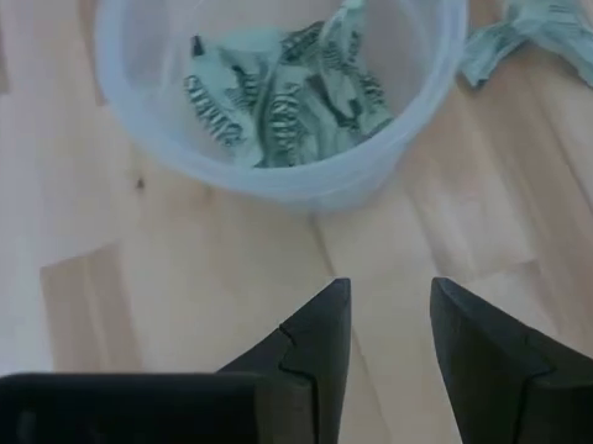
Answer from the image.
Q1. How far forward, along the gripper's axis, is the cup at (279, 112) from the tips of the jaws? In cm, please. Number only.
A1. 6.0

Q2. In the gripper frame, how far must I translate up or down so I'm aligned with the cup at (279, 112)? In cm, please. Number only. Positive means down.
A2. -4.2

Q3. Quick one: lateral offset from the jaws to the cup at (279, 112)? In cm, please. Number only. Use signs: + is right.
A3. -3.9

